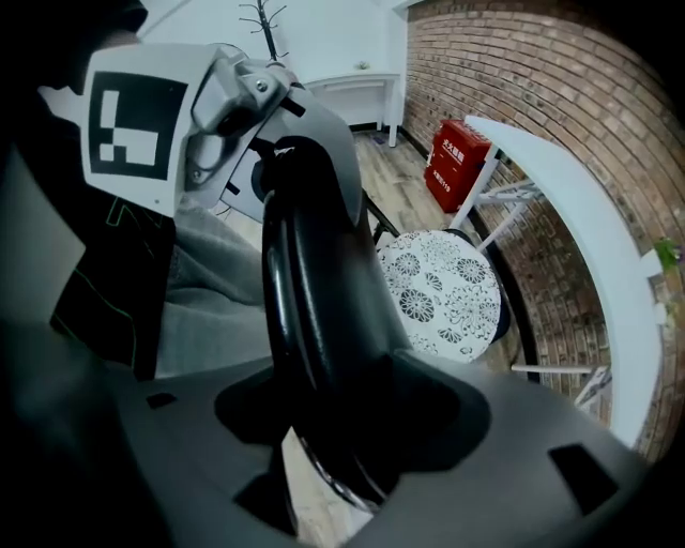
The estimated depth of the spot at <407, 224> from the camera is 103cm.
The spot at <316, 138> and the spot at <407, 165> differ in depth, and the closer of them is the spot at <316, 138>.
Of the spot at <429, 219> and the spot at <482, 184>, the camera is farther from the spot at <429, 219>.
